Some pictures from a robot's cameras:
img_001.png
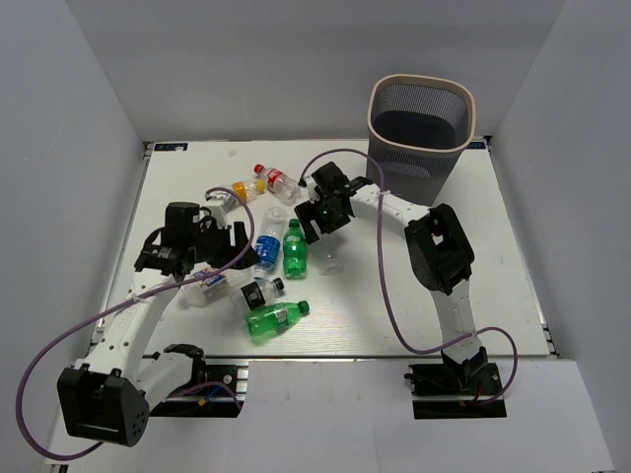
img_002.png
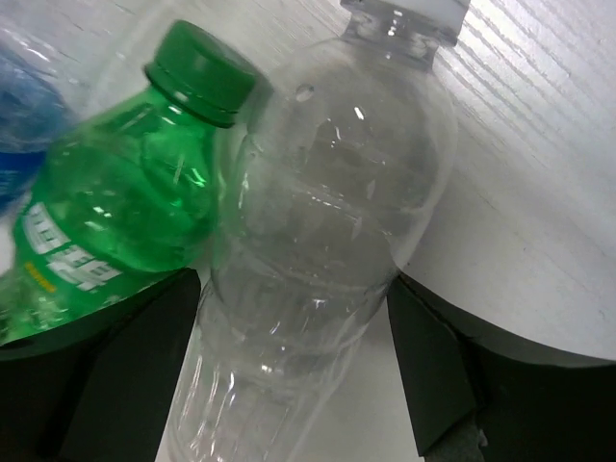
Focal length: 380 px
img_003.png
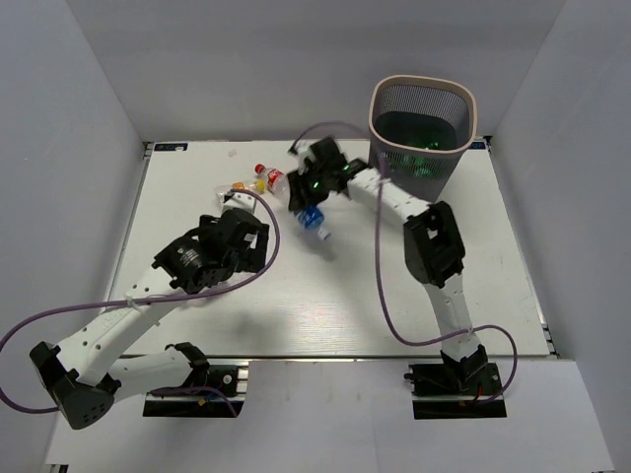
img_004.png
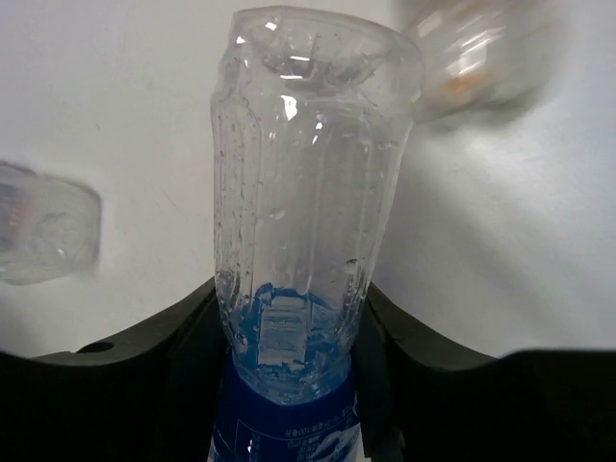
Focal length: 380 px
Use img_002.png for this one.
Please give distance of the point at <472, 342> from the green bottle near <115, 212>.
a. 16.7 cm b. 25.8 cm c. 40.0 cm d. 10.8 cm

d. 10.8 cm

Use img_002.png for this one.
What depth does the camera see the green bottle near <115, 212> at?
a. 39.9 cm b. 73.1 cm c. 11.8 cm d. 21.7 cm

c. 11.8 cm

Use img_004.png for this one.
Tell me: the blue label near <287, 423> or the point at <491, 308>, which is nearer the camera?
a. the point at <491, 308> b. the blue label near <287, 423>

b. the blue label near <287, 423>

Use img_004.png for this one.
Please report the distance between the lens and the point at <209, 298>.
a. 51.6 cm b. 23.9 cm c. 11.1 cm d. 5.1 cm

c. 11.1 cm

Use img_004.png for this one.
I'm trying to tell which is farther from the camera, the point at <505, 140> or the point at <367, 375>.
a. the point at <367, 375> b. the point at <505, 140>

b. the point at <505, 140>

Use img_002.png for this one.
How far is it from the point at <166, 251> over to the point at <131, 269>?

1.3 cm

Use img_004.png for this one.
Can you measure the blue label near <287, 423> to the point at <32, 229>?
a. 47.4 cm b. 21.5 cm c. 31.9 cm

b. 21.5 cm

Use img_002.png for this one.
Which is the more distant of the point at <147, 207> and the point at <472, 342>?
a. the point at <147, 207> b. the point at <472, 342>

a. the point at <147, 207>

